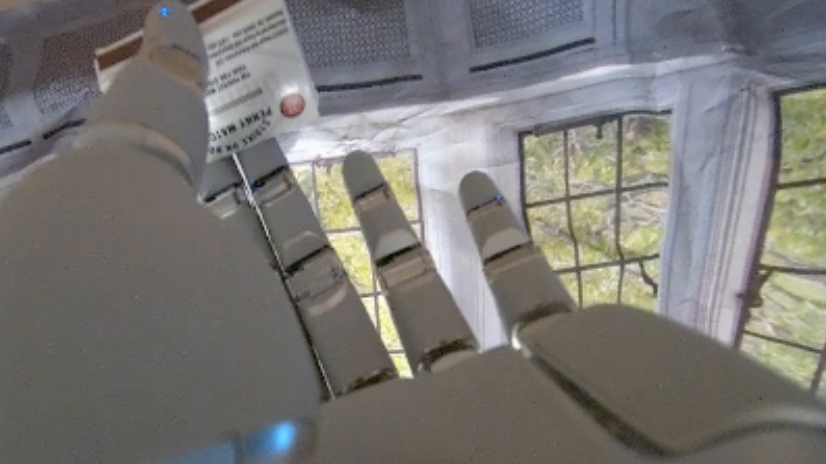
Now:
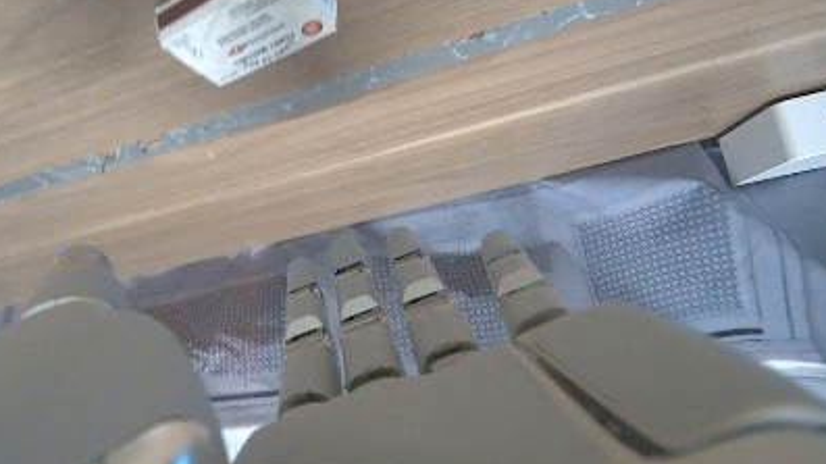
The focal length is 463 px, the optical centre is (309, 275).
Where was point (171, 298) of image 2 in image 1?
[74, 25]
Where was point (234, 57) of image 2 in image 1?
out of view
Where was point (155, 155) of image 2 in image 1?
out of view
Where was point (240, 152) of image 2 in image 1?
out of view
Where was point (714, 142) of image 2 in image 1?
out of view
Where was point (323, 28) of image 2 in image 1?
out of view
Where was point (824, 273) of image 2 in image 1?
out of view
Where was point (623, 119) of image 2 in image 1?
out of view
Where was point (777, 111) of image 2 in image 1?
out of view
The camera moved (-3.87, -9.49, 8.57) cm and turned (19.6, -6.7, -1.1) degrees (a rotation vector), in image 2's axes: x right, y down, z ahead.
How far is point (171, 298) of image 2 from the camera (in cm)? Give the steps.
In image 1: (74, 25)
Lens distortion: small, but non-square pixels can throw off triangulation
Estimated depth ≈ 52.3 cm
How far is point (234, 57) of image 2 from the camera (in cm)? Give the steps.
In image 1: out of view, so can't triangulate
Estimated depth ≈ 17.6 cm
